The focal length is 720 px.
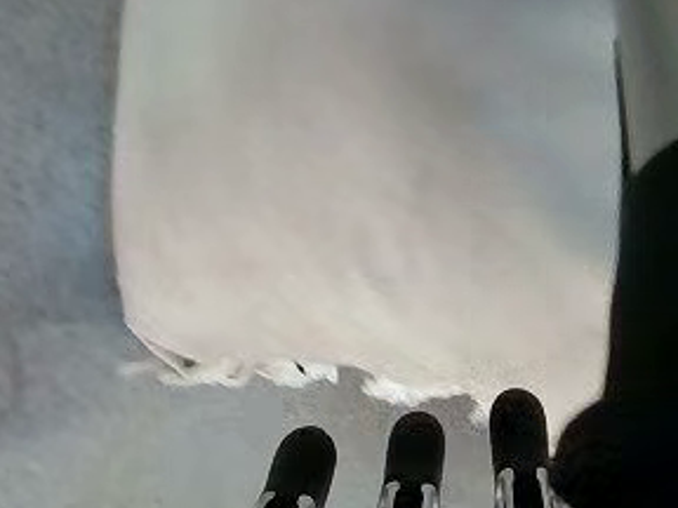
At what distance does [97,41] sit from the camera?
41.4 cm

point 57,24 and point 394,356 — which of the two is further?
point 57,24

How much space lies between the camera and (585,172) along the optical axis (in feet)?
0.506

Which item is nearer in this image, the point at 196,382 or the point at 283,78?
the point at 283,78

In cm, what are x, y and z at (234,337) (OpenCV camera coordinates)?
(-4.3, 3.7, 32.5)

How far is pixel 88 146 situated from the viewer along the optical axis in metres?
0.410

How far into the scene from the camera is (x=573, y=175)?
0.155 metres

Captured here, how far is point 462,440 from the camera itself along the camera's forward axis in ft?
1.580

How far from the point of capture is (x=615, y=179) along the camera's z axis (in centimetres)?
15.1

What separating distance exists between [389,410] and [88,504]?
0.170 meters

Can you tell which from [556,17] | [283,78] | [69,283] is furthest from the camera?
[69,283]

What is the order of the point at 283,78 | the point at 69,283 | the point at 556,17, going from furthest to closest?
the point at 69,283 → the point at 283,78 → the point at 556,17

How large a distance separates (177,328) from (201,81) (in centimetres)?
13.8

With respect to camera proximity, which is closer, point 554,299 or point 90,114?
point 554,299

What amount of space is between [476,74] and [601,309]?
2.47 inches

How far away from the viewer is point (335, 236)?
8.49 inches

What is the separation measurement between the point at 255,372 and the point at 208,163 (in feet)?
0.632

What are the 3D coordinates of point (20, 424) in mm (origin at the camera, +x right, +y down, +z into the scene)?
(-155, 86, 396)

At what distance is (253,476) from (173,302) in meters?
0.139

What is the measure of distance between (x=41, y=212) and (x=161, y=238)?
11.1 cm

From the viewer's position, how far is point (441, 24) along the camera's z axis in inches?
6.89

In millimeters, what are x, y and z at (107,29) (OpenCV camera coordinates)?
(-119, -119, 414)

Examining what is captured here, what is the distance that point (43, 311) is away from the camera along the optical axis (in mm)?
401
